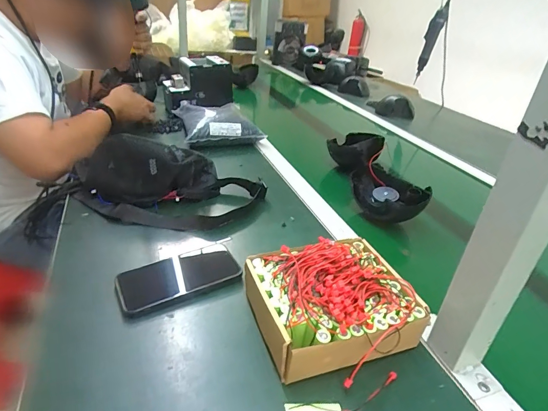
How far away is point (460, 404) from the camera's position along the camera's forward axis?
0.349 metres

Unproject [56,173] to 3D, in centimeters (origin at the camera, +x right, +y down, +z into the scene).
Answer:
(-45.3, -6.7, 73.7)

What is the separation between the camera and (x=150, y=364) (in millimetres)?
355

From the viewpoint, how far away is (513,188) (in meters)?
0.290

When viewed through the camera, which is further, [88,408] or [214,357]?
[214,357]

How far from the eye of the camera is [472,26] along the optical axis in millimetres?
1188

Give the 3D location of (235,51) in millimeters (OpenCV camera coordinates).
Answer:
(-235, -945, 2163)

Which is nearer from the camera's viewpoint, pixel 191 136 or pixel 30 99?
pixel 30 99

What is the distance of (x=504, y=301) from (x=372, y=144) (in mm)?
489

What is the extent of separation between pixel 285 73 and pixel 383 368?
60.53 inches

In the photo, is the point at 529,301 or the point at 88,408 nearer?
the point at 88,408

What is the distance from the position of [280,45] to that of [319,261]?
5.354ft

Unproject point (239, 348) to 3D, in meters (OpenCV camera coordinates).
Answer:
(-0.037, 0.150, 0.381)

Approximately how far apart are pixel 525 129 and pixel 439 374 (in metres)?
0.252

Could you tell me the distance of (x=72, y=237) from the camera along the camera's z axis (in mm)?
529

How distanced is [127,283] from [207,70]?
72.9 centimetres

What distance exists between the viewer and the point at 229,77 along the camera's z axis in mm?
1041

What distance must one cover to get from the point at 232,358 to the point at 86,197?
0.400m

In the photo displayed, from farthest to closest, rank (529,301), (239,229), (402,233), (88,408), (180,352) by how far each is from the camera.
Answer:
1. (529,301)
2. (402,233)
3. (239,229)
4. (180,352)
5. (88,408)

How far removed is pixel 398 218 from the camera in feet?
1.969

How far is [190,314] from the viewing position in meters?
0.415

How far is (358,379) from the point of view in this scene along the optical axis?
1.171ft

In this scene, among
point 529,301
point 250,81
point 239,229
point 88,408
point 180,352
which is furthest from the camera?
point 250,81
